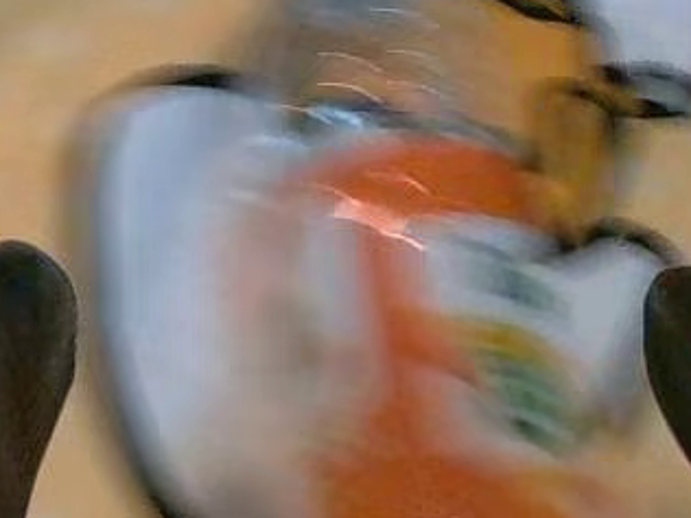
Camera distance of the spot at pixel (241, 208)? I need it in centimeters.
Looks like 18.3 cm.
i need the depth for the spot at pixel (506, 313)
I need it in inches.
Its depth is about 6.2 in.
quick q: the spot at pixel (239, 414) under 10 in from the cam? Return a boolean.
True
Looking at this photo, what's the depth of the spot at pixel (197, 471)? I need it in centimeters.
Its depth is about 15.7 cm.
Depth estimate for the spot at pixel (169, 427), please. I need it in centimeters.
About 16.0 cm.
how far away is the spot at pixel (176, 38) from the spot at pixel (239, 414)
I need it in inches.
They're about 3.7 in apart.
